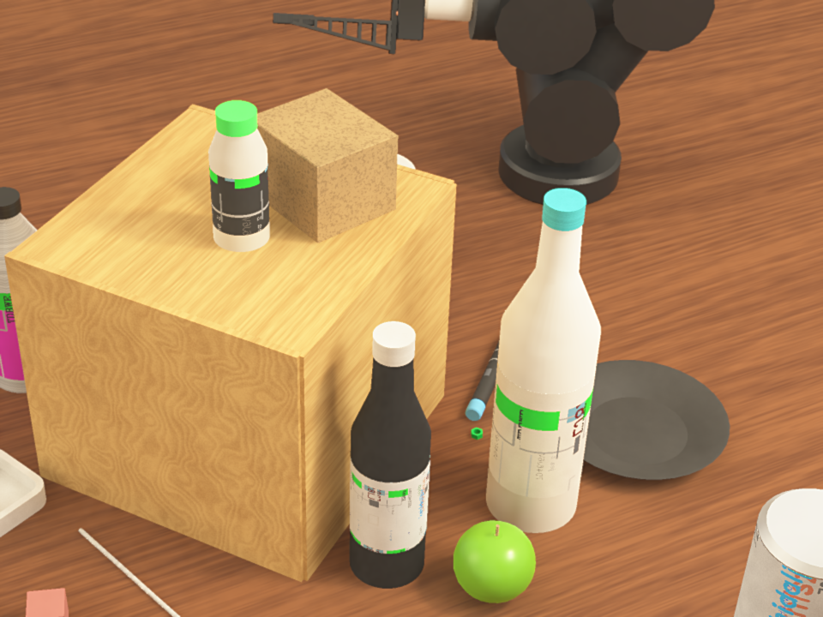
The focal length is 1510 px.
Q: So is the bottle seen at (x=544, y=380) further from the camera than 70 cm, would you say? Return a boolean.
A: True
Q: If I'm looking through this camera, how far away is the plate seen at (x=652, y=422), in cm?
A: 134
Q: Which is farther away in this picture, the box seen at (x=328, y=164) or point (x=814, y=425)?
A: point (x=814, y=425)
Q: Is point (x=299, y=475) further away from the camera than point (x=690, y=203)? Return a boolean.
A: False
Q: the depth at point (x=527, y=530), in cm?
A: 123
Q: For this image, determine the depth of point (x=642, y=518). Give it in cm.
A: 125
